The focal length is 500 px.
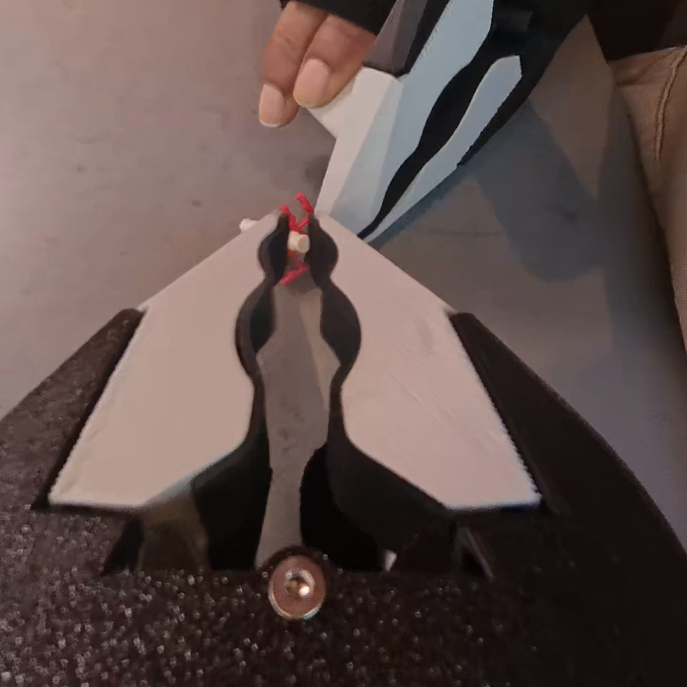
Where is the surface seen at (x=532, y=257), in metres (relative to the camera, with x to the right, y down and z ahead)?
(0.076, -0.036, 0.205)

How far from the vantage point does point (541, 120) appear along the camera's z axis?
228 millimetres

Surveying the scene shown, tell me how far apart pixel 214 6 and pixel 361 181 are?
138 millimetres

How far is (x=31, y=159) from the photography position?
17.1 centimetres

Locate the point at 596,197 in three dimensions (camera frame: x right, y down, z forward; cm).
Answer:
(11.0, -6.5, 22.1)

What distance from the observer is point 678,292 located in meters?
0.198

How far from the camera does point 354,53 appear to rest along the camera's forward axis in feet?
0.484

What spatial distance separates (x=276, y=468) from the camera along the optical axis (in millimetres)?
162

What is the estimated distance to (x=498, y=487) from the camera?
0.234 ft

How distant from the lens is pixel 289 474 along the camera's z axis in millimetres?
163

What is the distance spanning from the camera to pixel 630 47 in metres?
0.270

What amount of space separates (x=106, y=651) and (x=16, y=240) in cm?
15.8

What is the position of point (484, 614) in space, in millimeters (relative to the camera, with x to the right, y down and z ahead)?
(14, 26, 56)

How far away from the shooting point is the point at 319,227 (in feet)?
0.401
